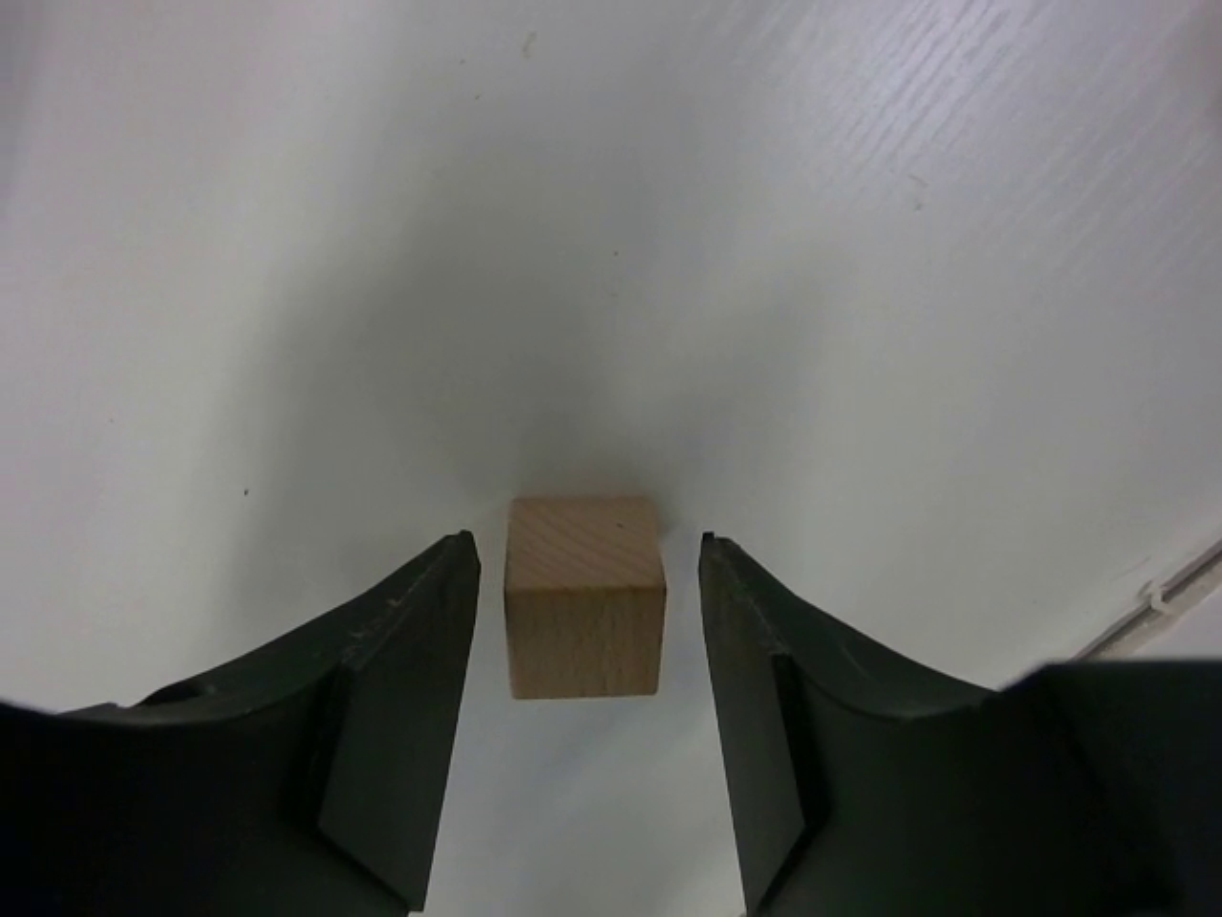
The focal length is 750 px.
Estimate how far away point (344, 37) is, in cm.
11.1
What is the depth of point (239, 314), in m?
0.132
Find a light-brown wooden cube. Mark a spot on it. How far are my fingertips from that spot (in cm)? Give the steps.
Where the fingertips would meet: at (584, 552), depth ≈ 14.9 cm
Light-brown wooden cube: at (583, 558), depth ≈ 13.5 cm
Ahead = object depth - fingertip depth = 13.5 - 14.9 = -1.4 cm
Right of the fingertips ≈ 0.0 cm
Down from the fingertips ≈ -0.1 cm
Distance = √(ahead² + right² + down²) = √((-1.4)² + 0.0² + (-0.1)²) = 1.4 cm
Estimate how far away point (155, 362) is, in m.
0.136
